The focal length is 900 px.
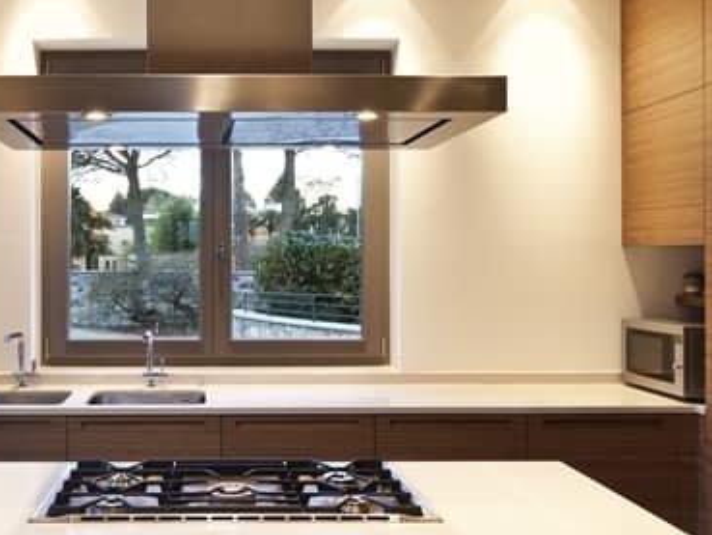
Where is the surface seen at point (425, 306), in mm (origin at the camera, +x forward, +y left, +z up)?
(4182, -303, -180)

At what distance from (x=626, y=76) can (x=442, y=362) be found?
4.95ft

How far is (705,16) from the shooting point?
3669mm

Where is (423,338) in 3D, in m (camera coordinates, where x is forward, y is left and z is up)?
(4.17, -0.29, -0.33)

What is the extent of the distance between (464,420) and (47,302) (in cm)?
193

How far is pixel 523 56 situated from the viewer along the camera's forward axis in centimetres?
422

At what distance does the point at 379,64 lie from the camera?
4258 millimetres

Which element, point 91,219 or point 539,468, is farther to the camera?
point 91,219

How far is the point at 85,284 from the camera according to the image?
161 inches

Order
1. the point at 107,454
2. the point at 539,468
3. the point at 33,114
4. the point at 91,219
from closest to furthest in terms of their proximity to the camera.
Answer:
the point at 33,114 < the point at 539,468 < the point at 107,454 < the point at 91,219

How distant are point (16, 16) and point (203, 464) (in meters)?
2.50

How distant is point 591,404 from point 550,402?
0.49ft

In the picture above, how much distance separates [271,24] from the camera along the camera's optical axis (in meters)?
1.94

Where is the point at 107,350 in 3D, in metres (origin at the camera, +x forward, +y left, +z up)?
(4.05, 1.15, -0.38)

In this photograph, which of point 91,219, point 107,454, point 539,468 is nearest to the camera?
point 539,468

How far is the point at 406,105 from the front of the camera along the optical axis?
1864mm

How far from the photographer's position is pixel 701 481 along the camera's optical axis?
12.0ft

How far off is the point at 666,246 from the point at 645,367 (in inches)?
21.5

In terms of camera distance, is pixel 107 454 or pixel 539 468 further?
pixel 107 454

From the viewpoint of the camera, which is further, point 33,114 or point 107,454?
point 107,454

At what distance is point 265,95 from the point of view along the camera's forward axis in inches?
71.3

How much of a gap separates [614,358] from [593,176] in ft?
2.72

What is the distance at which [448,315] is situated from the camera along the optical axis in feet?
13.8
